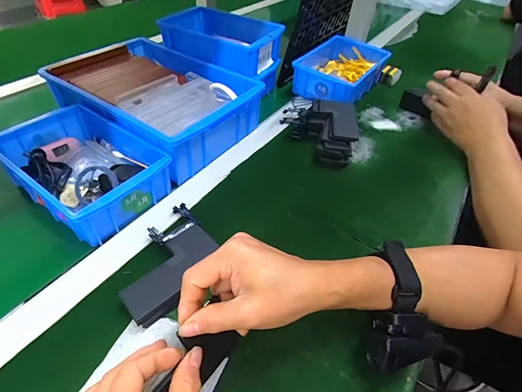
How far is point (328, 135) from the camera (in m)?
0.51
